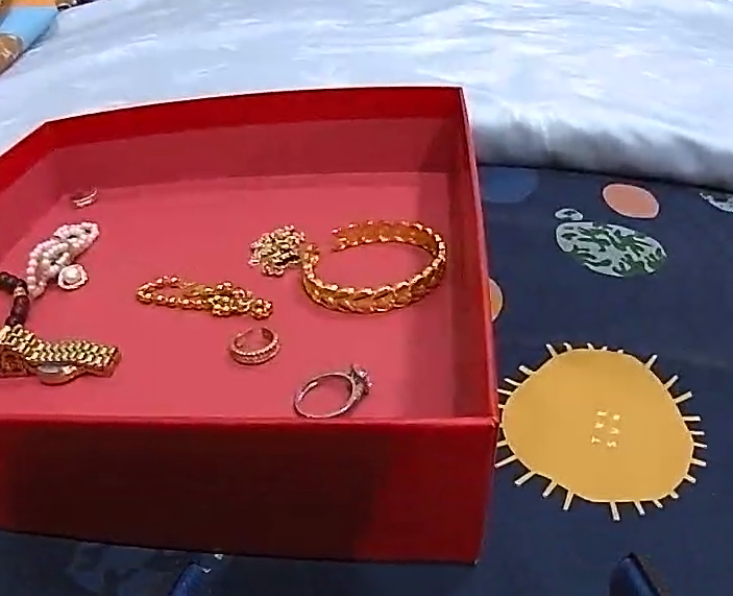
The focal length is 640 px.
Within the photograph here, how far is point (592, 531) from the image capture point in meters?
0.155

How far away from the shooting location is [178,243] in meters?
0.297

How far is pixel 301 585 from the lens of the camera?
146mm

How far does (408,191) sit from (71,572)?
0.239 meters

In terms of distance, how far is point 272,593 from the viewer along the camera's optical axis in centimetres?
14.4

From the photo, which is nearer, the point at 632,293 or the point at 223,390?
the point at 223,390

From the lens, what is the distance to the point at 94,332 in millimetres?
245

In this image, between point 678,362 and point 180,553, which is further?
point 678,362

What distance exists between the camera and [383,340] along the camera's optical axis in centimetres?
22.7

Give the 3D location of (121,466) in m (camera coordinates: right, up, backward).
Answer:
(-0.057, -0.037, -0.137)

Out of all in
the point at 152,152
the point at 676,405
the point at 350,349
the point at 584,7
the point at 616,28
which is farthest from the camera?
the point at 584,7

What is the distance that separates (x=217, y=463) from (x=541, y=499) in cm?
8.8

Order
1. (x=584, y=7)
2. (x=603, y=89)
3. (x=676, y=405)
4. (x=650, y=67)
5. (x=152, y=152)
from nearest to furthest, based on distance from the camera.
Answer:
(x=676, y=405), (x=152, y=152), (x=603, y=89), (x=650, y=67), (x=584, y=7)

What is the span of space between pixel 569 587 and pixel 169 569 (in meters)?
0.102

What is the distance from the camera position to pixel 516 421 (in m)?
0.190

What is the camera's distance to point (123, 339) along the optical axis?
0.238 m

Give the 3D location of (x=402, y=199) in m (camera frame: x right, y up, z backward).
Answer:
(0.018, 0.049, -0.320)

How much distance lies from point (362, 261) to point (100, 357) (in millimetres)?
113

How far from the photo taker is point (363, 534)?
144 mm

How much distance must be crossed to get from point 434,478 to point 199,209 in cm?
23.4

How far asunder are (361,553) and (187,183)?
26.2 centimetres

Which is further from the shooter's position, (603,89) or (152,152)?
(603,89)

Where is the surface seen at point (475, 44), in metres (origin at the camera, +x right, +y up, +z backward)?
(0.081, 0.200, -0.472)
